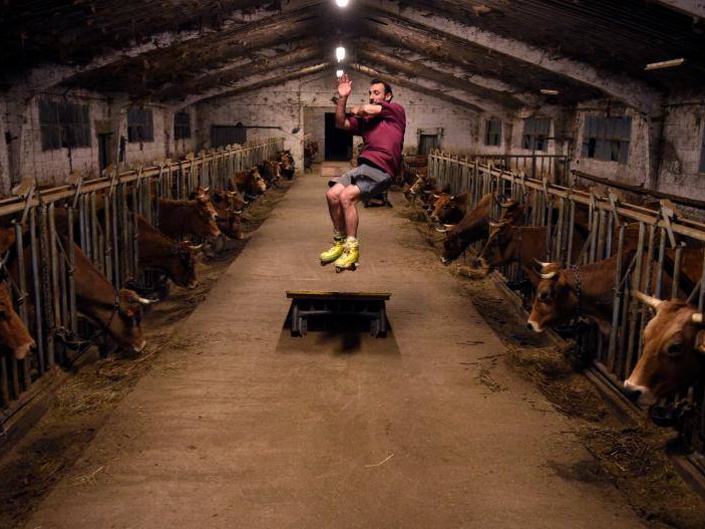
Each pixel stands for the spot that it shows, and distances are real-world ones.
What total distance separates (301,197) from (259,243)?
8378 mm

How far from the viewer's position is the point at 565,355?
677cm

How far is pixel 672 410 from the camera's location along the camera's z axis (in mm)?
4180

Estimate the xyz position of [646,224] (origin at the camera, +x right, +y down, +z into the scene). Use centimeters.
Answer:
(267, -36, 581)

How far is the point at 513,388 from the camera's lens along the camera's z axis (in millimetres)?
5878

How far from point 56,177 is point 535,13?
40.6 ft

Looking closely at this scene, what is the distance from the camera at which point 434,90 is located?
93.5 feet

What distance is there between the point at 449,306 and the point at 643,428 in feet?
12.4

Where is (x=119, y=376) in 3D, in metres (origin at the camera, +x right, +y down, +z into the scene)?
(-2.20, 1.07, 6.21)

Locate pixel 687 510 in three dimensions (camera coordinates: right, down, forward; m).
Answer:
(2.05, 1.51, 3.92)

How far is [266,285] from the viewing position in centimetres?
939

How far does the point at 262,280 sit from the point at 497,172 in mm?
4071

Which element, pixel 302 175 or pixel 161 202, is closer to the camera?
pixel 161 202

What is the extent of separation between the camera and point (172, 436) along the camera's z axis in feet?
15.8

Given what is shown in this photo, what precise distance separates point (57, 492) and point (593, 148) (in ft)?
61.2

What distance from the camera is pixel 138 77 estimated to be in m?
19.6

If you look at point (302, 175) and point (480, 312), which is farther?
point (302, 175)

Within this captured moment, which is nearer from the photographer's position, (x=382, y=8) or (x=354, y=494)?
(x=354, y=494)

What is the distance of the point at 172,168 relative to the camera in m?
10.8

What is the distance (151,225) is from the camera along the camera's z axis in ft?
28.6

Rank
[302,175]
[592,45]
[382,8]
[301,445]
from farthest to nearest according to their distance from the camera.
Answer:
[302,175] → [382,8] → [592,45] → [301,445]

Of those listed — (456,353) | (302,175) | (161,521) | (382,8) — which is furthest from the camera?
(302,175)

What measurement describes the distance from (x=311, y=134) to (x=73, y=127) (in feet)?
64.2
